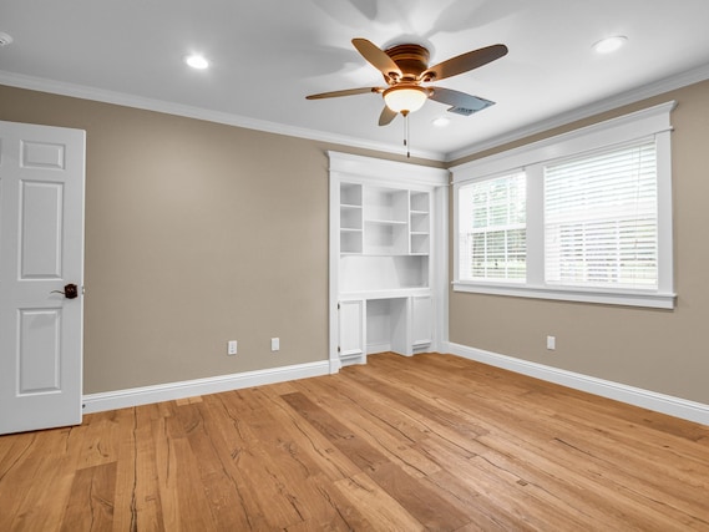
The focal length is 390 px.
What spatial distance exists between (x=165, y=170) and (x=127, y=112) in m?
0.54

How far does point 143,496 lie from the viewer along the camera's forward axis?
2.01m

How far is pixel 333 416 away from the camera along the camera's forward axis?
307 centimetres

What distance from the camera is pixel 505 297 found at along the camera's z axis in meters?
4.43

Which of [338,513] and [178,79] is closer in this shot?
[338,513]

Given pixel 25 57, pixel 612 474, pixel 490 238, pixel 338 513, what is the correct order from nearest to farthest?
pixel 338 513 < pixel 612 474 < pixel 25 57 < pixel 490 238

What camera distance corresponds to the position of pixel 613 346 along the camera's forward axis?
11.3ft

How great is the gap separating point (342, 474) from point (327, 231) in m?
2.62

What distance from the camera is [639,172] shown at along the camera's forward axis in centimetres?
331

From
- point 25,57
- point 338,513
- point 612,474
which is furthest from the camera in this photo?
point 25,57

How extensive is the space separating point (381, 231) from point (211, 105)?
2.58 m

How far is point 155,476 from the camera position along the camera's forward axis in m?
2.20

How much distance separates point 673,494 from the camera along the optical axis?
2.03 m

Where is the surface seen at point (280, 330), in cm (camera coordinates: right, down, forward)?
(-76, 67, 398)

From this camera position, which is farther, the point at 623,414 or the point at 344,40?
the point at 623,414

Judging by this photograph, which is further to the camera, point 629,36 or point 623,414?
point 623,414

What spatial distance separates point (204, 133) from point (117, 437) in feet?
8.61

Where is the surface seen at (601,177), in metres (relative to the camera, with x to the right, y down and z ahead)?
(2.26, -0.81, 3.57)

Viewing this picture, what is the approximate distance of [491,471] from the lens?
88.7 inches

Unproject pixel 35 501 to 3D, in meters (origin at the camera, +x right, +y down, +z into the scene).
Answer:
(-1.63, 1.20, 1.96)

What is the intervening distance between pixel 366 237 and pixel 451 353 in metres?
1.89

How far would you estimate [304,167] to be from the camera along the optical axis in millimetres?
4154

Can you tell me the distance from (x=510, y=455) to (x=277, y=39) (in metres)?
3.03
